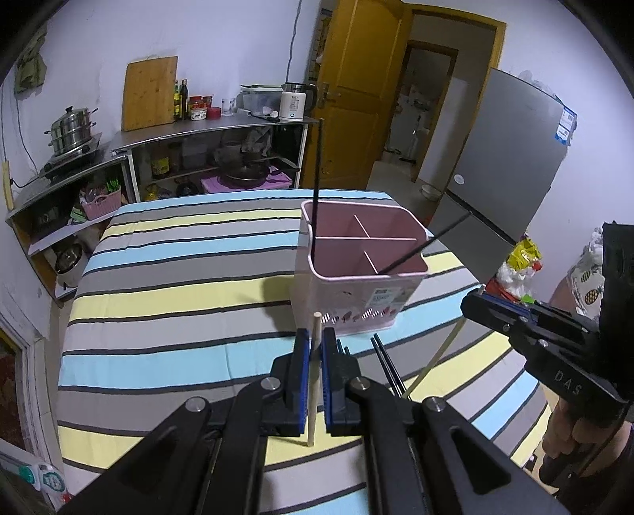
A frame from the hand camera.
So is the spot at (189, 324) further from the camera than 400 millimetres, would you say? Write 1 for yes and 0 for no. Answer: 0
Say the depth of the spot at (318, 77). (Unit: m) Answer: 1.177 metres
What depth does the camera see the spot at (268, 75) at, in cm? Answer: 124.8 centimetres
